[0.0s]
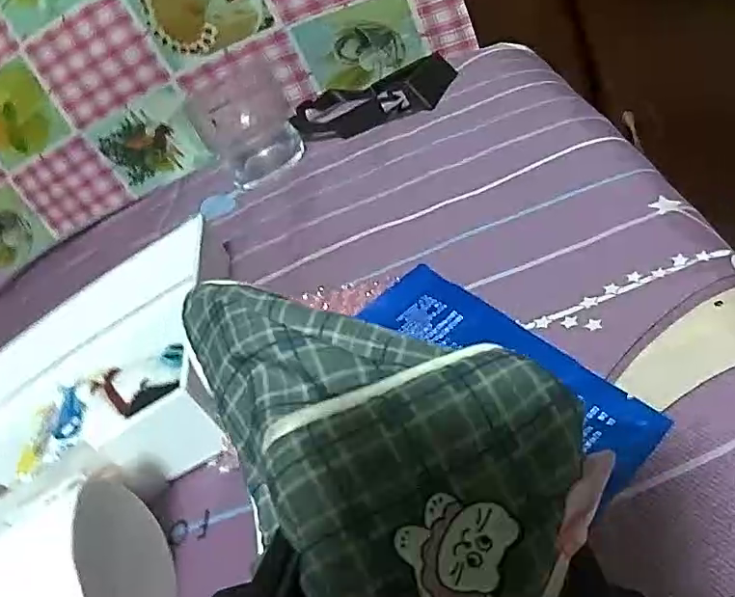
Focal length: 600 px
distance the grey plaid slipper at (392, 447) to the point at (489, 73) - 46.8 centimeters.
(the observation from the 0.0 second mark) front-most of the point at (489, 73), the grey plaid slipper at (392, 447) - The grey plaid slipper at (392, 447).
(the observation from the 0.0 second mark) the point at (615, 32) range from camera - 55.2 centimeters.
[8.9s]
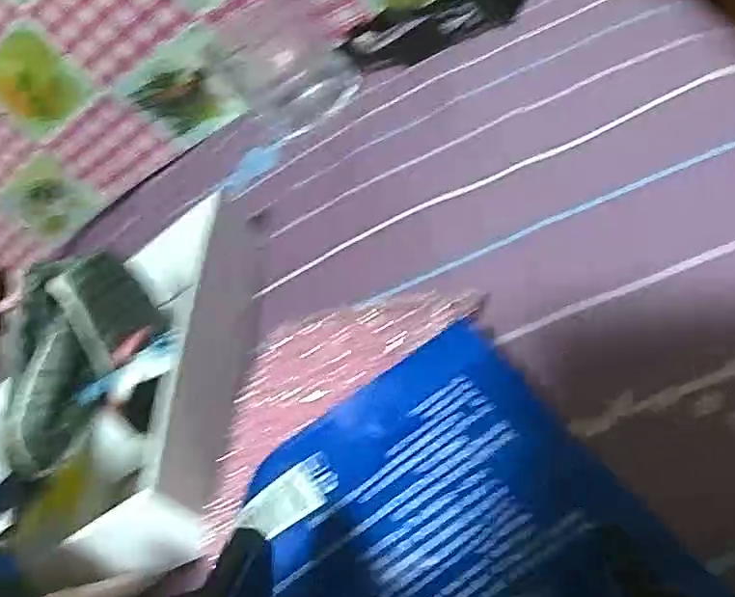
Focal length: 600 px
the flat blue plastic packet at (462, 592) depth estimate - 11.8 centimeters.
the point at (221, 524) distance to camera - 17.8 centimeters.
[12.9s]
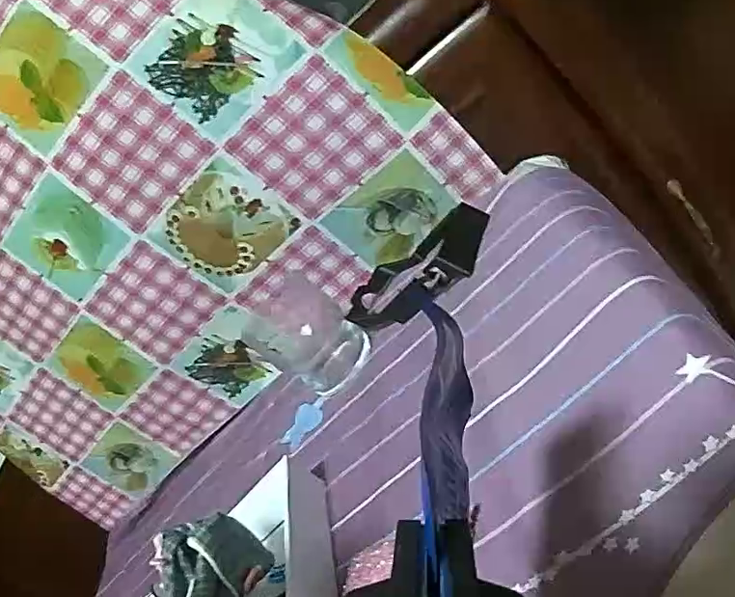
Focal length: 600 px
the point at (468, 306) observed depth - 44.3 centimeters.
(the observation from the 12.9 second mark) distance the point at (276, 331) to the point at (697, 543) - 38.6 centimeters.
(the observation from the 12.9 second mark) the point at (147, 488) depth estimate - 78.6 centimeters.
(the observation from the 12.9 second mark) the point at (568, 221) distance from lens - 41.3 centimeters.
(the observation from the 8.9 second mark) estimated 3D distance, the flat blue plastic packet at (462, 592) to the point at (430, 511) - 2.2 centimeters.
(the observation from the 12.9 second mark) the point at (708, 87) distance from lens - 52.5 centimeters.
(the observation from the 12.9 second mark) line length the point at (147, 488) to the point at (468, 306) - 58.6 centimeters.
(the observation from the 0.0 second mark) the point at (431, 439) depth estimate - 9.6 centimeters.
